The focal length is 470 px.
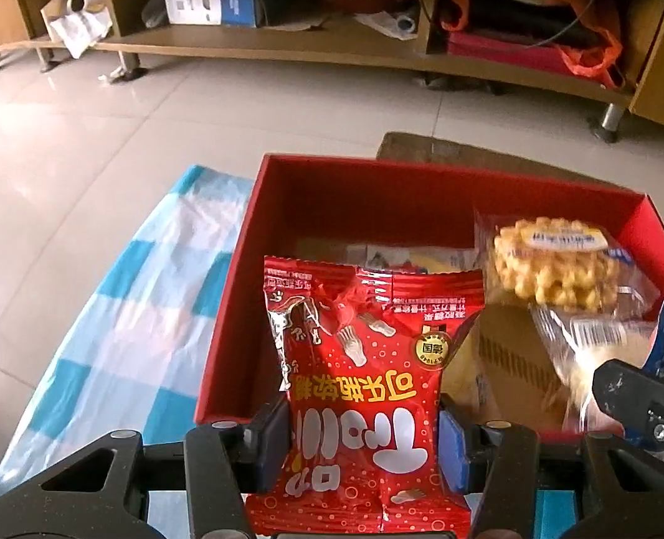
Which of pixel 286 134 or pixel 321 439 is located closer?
pixel 321 439

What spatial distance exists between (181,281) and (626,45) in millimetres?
902

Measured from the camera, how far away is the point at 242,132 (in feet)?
2.806

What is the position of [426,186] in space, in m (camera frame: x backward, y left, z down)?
(-0.306, -0.063, -0.056)

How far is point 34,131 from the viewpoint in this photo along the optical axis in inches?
37.23

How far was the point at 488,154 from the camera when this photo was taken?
44.0 cm

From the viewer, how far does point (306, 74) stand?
3.170 ft

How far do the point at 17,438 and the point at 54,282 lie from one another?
1.610 feet

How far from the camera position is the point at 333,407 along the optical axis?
14.0 centimetres

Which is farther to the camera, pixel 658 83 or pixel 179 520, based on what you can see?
pixel 658 83

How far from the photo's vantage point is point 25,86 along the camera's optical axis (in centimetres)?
110.7

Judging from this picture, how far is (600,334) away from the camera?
0.224m

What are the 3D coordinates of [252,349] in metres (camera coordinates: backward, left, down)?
(-0.260, 0.045, 0.045)

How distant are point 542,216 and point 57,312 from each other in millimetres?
669

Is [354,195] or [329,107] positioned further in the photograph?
[329,107]

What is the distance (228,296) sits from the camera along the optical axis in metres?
0.229

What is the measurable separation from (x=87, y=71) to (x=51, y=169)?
1.404ft

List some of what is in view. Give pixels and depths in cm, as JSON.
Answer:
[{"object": "red snack packet", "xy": [366, 387], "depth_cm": 14.0}, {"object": "white wrapped cake", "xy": [590, 353], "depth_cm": 22.1}, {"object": "red box", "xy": [410, 188], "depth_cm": 30.8}, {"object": "wrapped waffle", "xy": [553, 266], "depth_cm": 24.7}]
